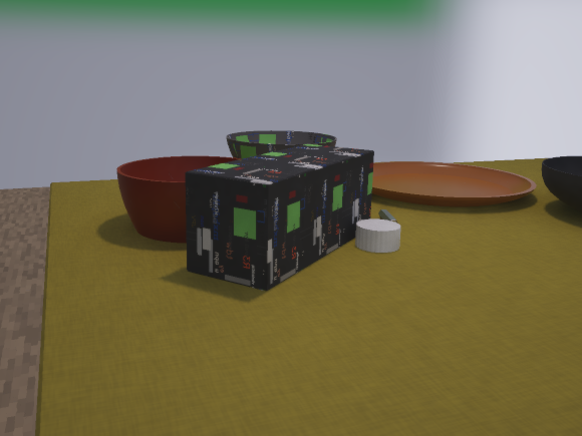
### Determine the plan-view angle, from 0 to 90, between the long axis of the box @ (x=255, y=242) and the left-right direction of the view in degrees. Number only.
60

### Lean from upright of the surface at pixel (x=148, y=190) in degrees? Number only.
6

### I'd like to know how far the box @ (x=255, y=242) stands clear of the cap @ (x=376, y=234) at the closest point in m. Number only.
0.005

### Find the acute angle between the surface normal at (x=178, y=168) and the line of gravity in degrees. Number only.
82

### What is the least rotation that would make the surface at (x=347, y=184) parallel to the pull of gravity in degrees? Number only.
0

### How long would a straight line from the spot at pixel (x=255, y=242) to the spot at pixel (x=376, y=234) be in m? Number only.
0.122

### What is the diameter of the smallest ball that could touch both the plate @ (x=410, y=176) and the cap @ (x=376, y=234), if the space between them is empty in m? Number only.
0.114

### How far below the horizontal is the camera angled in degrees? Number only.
15

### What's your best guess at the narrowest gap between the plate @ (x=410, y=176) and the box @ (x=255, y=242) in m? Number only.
0.090

